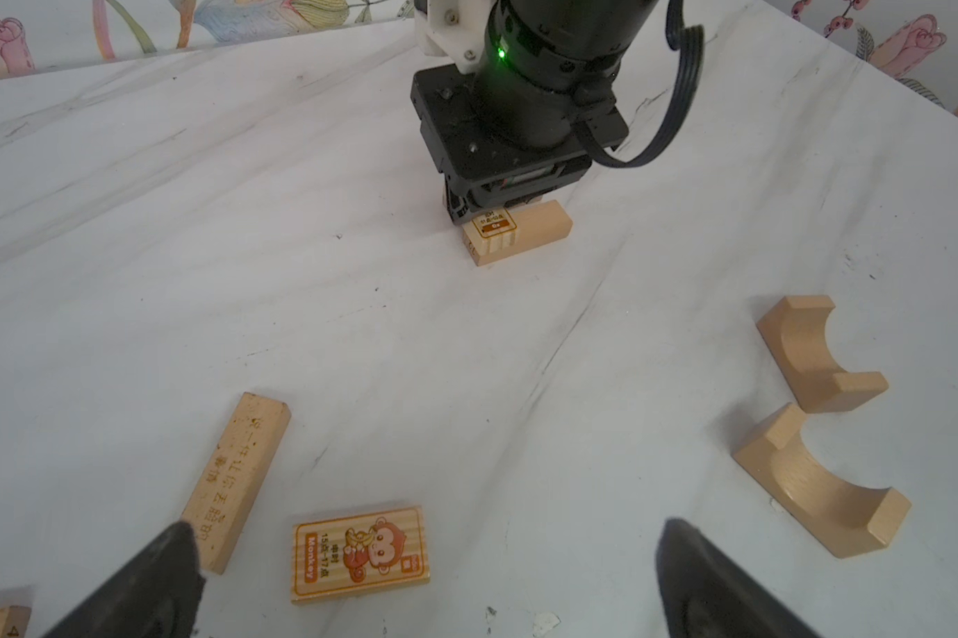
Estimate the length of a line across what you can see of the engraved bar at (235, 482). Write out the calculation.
Physical size ≈ 2.8 cm
Edge pixels: (204, 468), (258, 492)
Apparent size = √((258 − 204)² + (492 − 468)²) = 59 px
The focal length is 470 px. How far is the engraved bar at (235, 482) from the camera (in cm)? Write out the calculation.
Distance from the camera = focal length × physical size ÷ apparent size = 470 × 2.8 ÷ 59 = 22.3 cm
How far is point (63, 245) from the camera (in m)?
0.322
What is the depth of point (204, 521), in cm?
21.4
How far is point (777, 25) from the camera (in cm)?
56.6
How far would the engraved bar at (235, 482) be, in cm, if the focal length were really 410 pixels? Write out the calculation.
Distance from the camera = focal length × physical size ÷ apparent size = 410 × 2.8 ÷ 59 = 19.5 cm
